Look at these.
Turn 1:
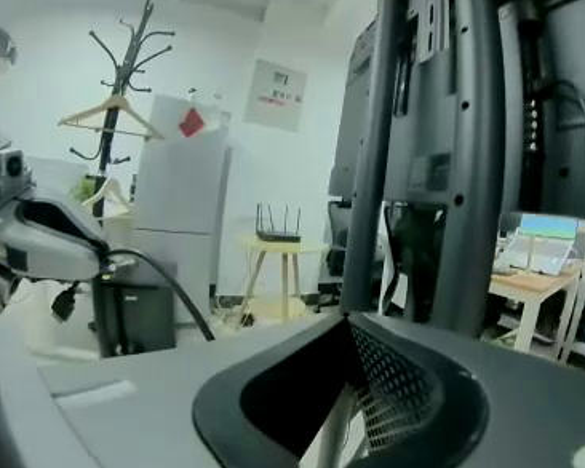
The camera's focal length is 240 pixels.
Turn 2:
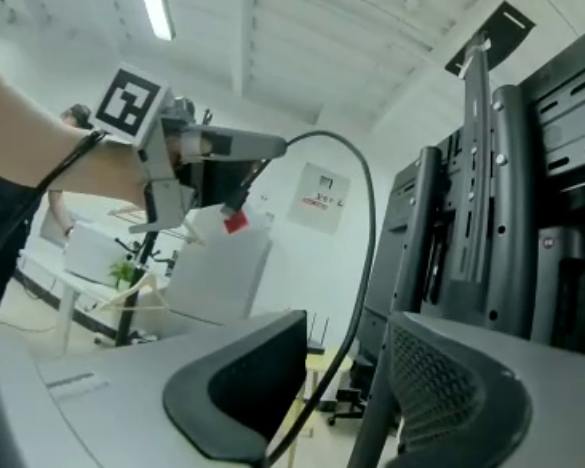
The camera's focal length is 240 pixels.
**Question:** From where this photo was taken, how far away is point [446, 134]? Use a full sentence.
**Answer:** The camera is separated from point [446, 134] by 2.1 m.

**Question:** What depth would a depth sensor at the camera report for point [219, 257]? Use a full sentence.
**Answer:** Point [219, 257] has a depth from the camera of 1.7 m.

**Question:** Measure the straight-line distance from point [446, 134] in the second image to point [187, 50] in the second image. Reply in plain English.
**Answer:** Straight-line distance, point [446, 134] in the second image to point [187, 50] in the second image: 3.0 m.

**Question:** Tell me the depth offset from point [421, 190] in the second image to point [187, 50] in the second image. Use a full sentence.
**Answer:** Point [187, 50] in the second image sits deeper in the scene than point [421, 190] in the second image, by 1.7 m.

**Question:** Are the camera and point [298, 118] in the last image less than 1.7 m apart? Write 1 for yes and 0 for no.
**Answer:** 0

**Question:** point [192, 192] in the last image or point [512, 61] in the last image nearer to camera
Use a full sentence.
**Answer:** Between point [512, 61] in the last image and point [192, 192] in the last image, the nearer to the camera turns out to be point [192, 192] in the last image.

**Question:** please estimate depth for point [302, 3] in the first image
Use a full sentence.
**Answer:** Point [302, 3] in the first image is at a depth of 1.8 m.

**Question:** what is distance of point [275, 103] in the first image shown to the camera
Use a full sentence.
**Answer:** The range from the camera to point [275, 103] in the first image shown is 1.9 m.

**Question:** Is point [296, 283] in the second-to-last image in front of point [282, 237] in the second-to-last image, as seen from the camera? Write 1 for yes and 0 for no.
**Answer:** 0

